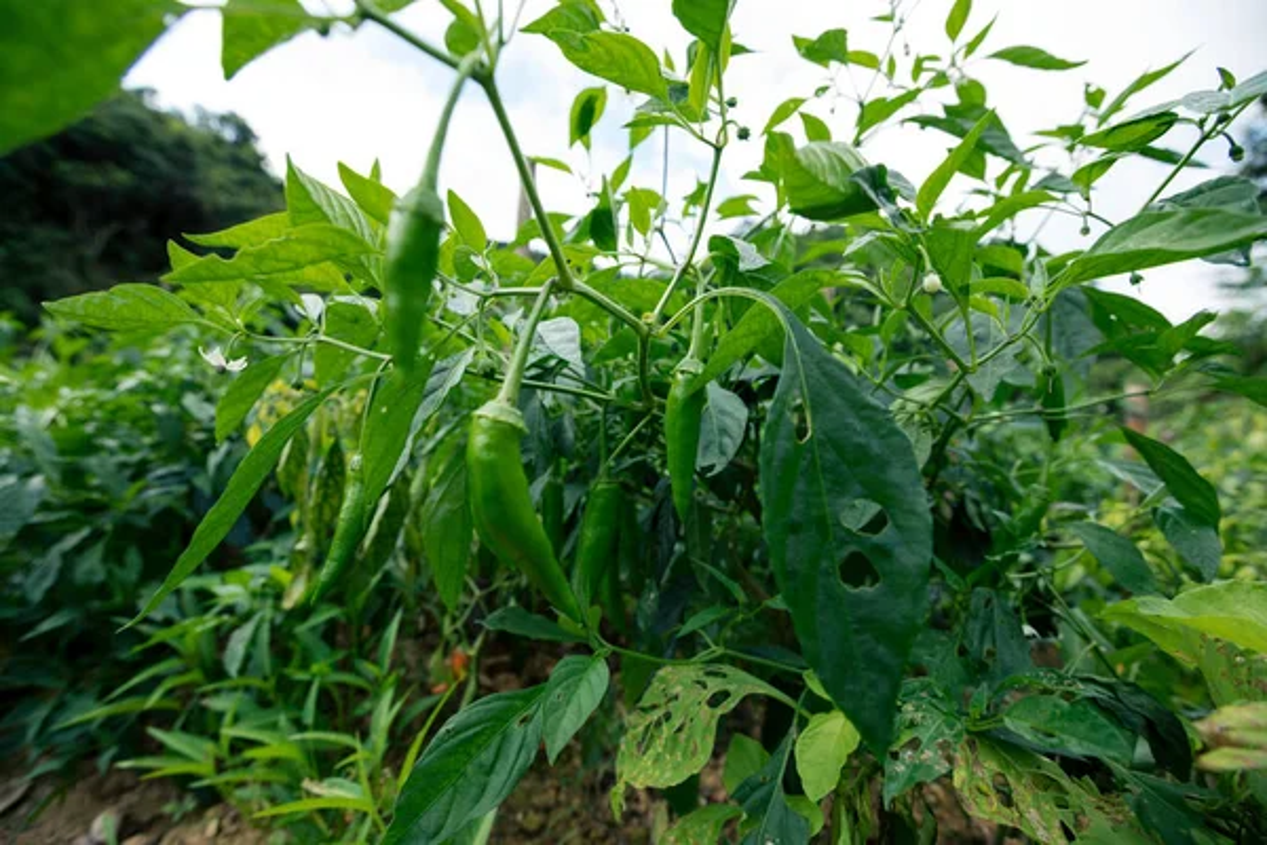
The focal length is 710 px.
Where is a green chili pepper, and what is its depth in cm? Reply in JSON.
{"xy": [512, 503], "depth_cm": 22.3}
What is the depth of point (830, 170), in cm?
23.1
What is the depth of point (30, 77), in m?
0.135
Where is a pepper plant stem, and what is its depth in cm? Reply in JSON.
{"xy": [524, 349], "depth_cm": 21.6}
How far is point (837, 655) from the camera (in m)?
0.178
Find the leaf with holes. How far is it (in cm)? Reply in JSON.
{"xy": [845, 529], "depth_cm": 19.3}
